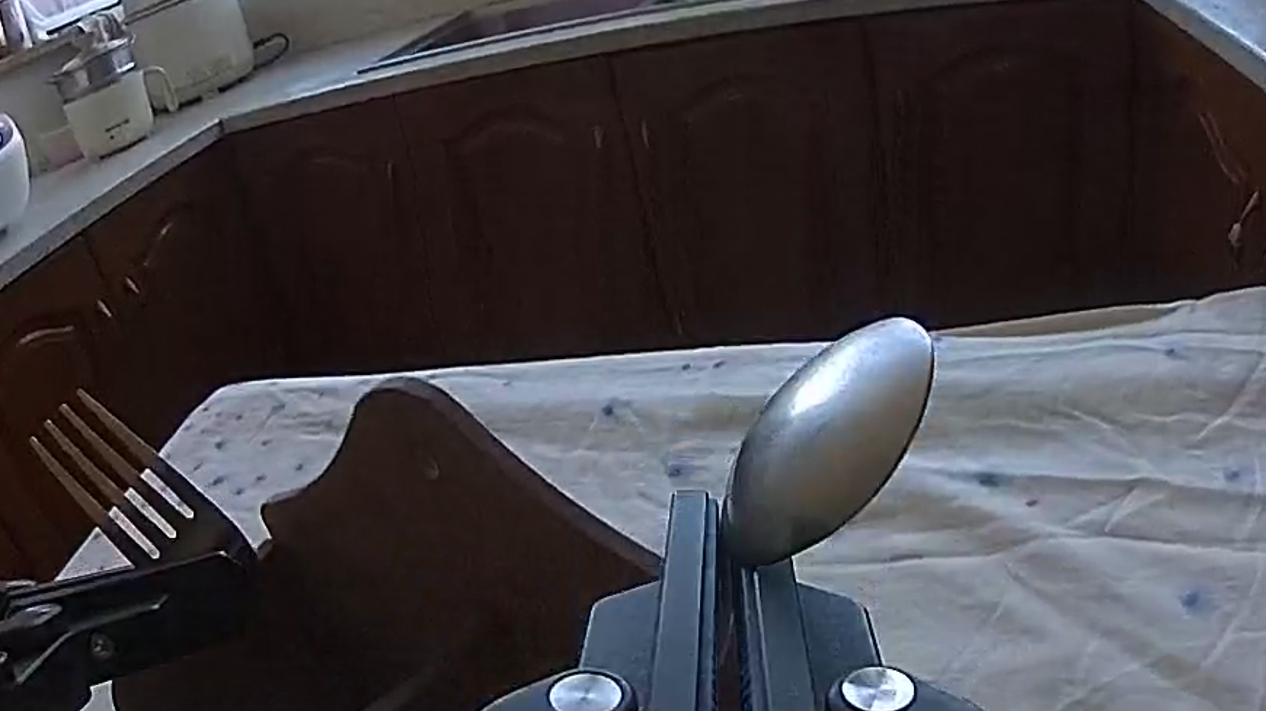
Seen from the camera, the spoon lies at a depth of 10.9 centimeters.
Width-wise, the spoon comes in at 1.8 centimeters.
In the real world, the longest dimension of the spoon is about 4.0 centimeters.
